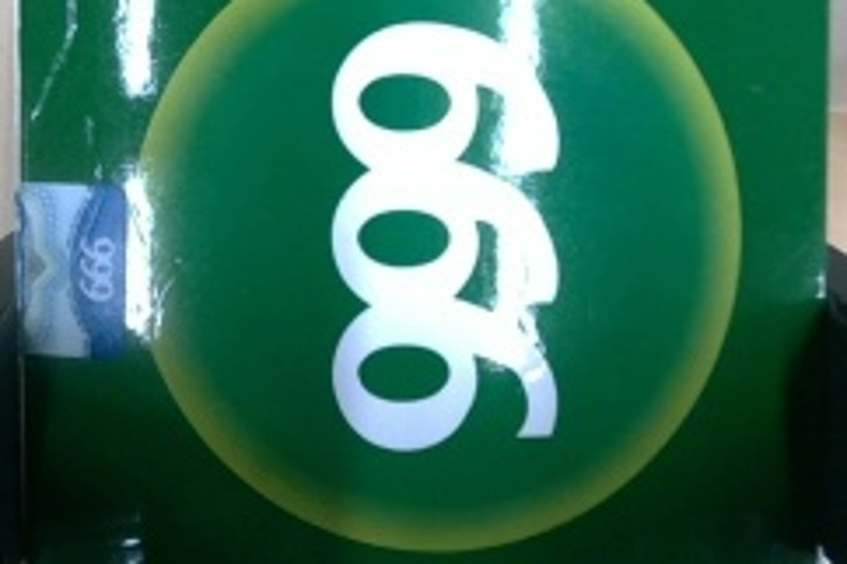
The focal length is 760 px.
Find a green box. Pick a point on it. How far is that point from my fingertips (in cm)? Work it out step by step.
Where the fingertips would meet: pixel (397, 268), depth ≈ 11.2 cm
Green box: pixel (425, 40), depth ≈ 6.0 cm
Forward = object depth − fingertip depth = 6.0 − 11.2 = -5.2 cm
Right of the fingertips ≈ -0.2 cm
Down from the fingertips ≈ -2.2 cm
Total distance = √(forward² + right² + down²) = √((-5.2)² + (-0.2)² + (-2.2)²) = 5.6 cm
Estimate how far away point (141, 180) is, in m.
0.062
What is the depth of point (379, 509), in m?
0.062
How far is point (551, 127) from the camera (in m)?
0.060
